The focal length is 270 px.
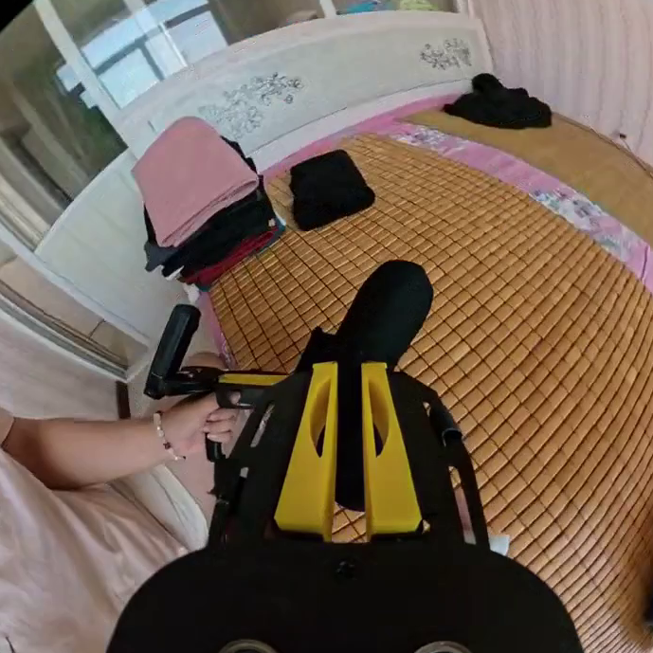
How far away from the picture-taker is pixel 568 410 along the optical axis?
263mm

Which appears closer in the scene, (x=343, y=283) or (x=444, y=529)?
(x=444, y=529)

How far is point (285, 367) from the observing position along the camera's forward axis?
428 mm

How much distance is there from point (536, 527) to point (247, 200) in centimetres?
71.4

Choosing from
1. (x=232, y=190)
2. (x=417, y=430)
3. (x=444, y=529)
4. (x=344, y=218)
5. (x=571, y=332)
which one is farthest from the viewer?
(x=344, y=218)

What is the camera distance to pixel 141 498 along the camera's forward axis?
274 millimetres

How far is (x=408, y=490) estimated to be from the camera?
5.8 centimetres

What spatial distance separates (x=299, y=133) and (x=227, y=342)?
78.5cm

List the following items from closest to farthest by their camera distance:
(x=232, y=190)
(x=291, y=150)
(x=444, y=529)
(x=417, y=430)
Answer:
1. (x=444, y=529)
2. (x=417, y=430)
3. (x=232, y=190)
4. (x=291, y=150)

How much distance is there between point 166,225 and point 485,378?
1.958 feet

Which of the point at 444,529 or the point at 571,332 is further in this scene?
the point at 571,332

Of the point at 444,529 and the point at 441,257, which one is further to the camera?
the point at 441,257

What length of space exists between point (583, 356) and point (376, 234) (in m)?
0.438

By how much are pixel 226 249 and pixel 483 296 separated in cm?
50.4

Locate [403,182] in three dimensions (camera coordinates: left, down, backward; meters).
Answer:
(-0.182, -0.364, -0.600)

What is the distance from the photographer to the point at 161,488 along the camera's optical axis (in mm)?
305

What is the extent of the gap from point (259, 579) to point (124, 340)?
4.958 ft

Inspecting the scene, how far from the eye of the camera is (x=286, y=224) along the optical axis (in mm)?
629

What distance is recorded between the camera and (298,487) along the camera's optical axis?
0.062 metres

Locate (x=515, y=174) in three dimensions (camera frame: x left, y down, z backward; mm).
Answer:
(-476, -416, -529)

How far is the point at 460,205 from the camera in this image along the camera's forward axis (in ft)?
1.671

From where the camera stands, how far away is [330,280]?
49.1 centimetres

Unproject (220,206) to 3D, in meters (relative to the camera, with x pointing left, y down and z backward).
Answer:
(0.201, -0.229, -0.461)
